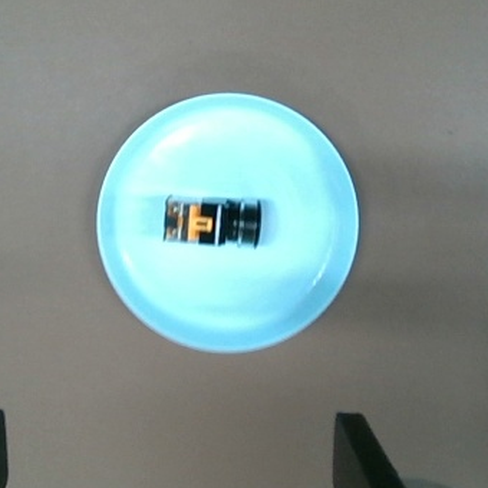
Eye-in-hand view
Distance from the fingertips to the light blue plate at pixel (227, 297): 10.1 in.
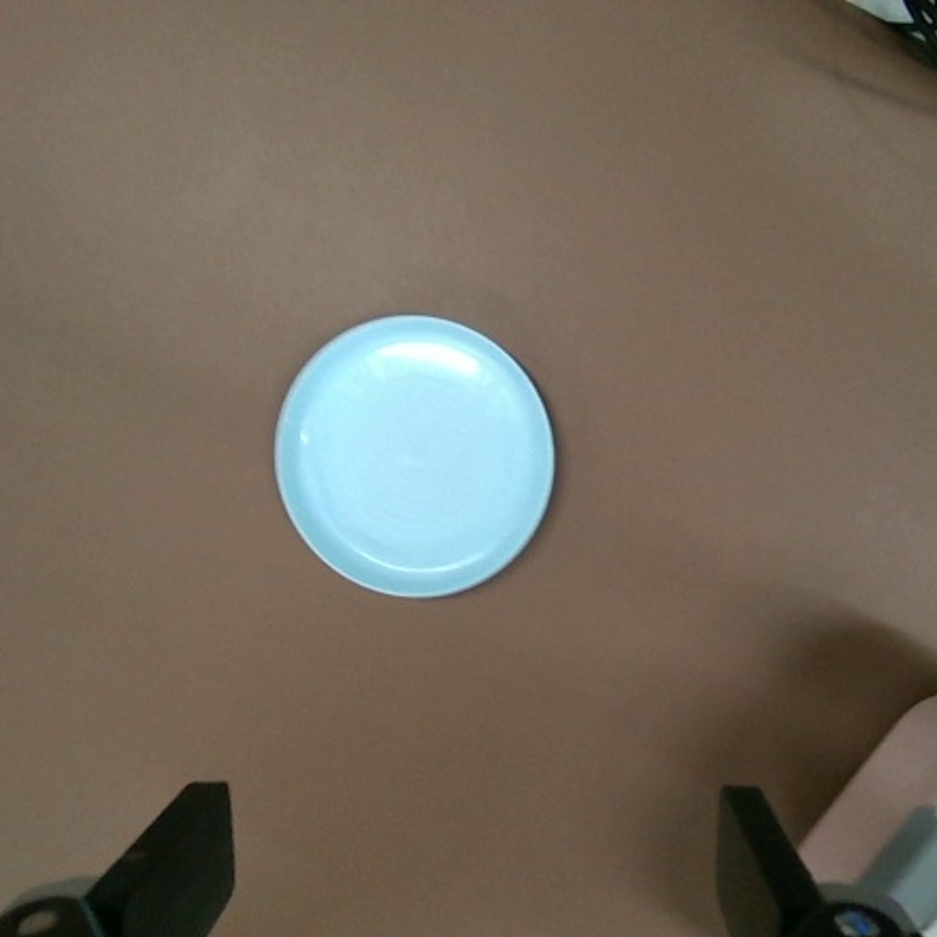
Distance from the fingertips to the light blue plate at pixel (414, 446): 16.2 in.
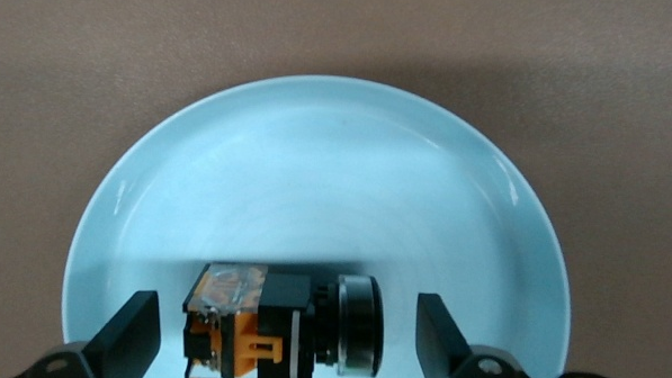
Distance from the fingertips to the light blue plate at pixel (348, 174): 2.3 in.
